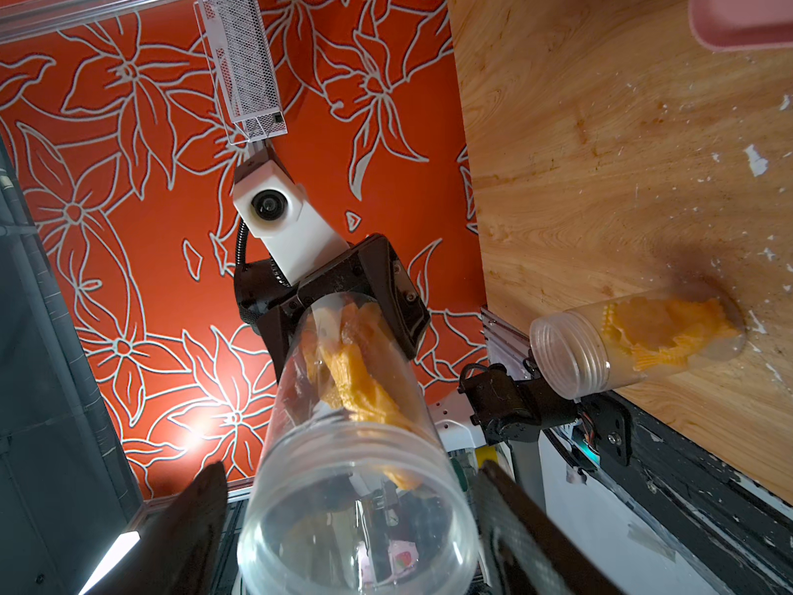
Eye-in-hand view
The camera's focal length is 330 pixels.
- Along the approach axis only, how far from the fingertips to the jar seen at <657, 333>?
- Around 15.0 cm
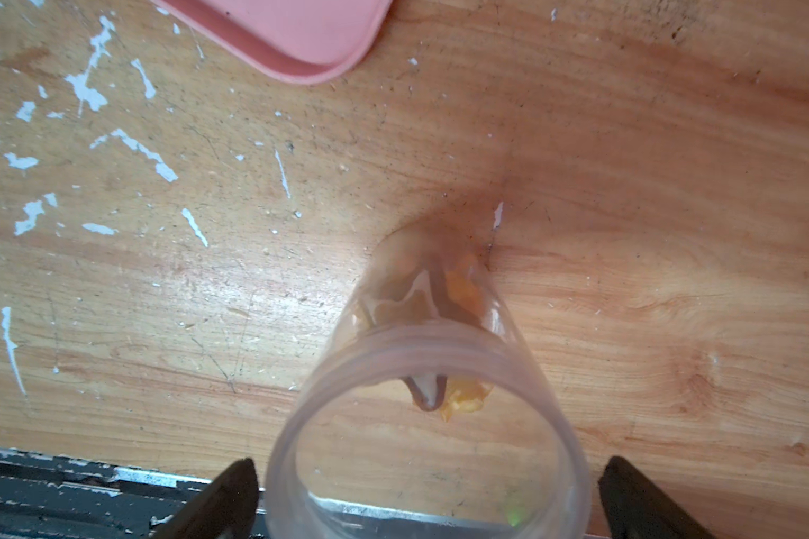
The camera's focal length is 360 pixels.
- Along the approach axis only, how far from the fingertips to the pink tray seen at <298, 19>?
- Around 11.4 cm
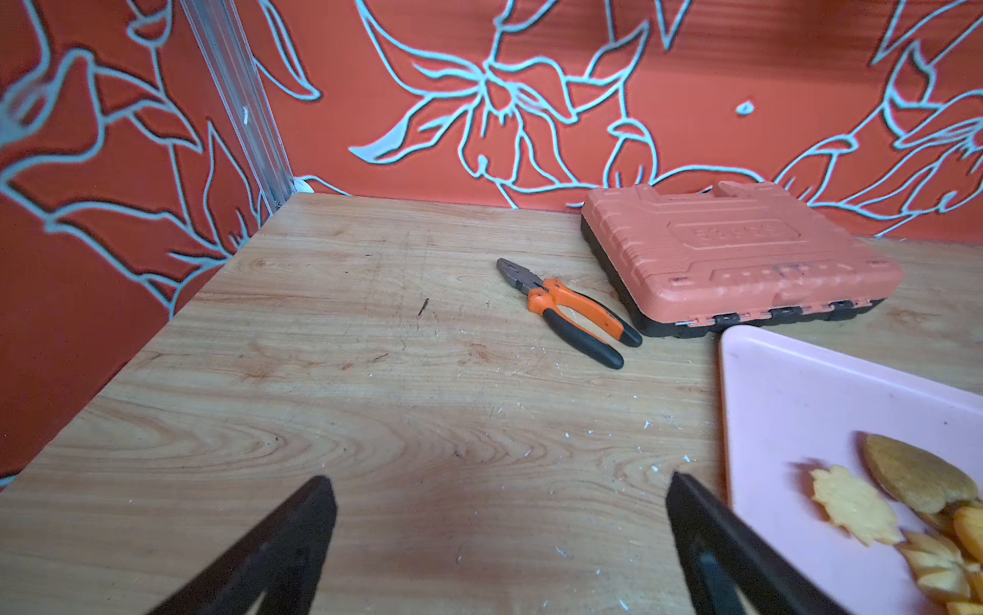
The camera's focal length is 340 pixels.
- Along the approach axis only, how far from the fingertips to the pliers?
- Around 24.5 cm
